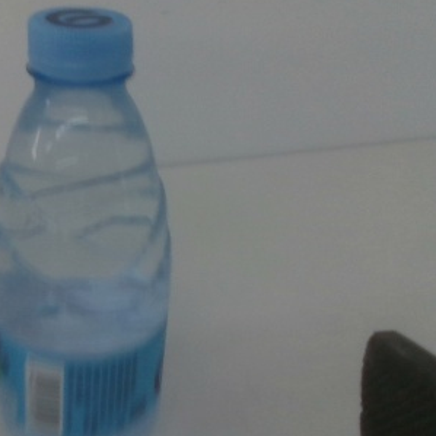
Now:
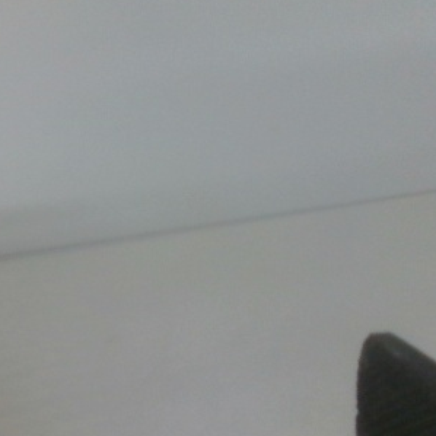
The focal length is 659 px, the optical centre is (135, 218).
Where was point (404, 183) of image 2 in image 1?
[339, 128]
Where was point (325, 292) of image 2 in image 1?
[241, 241]
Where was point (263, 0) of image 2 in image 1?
out of view
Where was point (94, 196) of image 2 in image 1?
out of view
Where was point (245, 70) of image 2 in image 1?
out of view
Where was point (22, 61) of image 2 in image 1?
out of view
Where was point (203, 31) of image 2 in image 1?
out of view
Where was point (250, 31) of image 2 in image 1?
out of view
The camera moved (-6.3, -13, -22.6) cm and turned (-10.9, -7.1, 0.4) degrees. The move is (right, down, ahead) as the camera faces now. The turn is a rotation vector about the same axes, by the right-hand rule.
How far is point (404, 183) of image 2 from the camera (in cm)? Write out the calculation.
Match in image 1: (339, 128)
Lens distortion: small
With the camera's turn undone = (339, 128) rotated by (10.9, 7.1, -0.4) degrees = (444, -15)
Disparity in y = -15 - 183 = -198 px
Pixels from centre = -15 - 218 = -233 px
Depth = (focal length * move down - pixels from centre * move ahead) / disparity = (659 * (-13) - (-233) * (-22.6)) / (-198) = (-8567 - 5265.8) / (-198) = -13832.8 / (-198) = 69.9 cm
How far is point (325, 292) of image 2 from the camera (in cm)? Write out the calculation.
Match in image 1: (241, 241)
Lens distortion: small
With the camera's turn undone = (241, 241) rotated by (10.9, 7.1, -0.4) degrees = (329, 112)
Disparity in y = 112 - 292 = -180 px
Pixels from centre = 112 - 218 = -106 px
Depth = (focal length * move down - pixels from centre * move ahead) / disparity = (659 * (-13) - (-106) * (-22.6)) / (-180) = (-8567 - 2395.6) / (-180) = -10962.6 / (-180) = 60.9 cm
